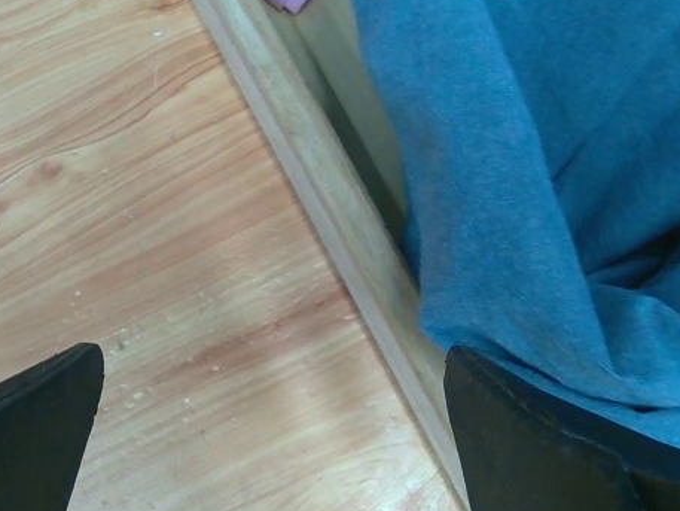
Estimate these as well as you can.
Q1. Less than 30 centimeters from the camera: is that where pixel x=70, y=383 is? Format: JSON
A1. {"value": true}

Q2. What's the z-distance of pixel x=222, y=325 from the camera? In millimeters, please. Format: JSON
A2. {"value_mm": 259}

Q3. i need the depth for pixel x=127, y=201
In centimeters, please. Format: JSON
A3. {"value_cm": 26.4}

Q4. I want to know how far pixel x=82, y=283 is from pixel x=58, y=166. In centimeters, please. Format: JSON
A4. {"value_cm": 5.7}

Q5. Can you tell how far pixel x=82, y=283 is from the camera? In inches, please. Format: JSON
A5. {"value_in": 10.1}

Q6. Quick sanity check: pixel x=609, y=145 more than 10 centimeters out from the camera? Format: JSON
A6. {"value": true}

